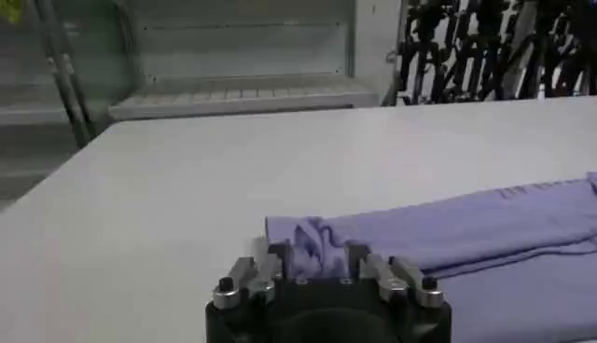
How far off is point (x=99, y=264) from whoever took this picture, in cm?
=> 27.9
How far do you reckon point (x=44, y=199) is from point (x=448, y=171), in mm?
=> 528
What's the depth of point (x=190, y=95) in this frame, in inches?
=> 43.7
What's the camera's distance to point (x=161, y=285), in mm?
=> 257
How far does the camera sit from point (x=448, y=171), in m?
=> 0.431
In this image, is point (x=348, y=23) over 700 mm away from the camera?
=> yes
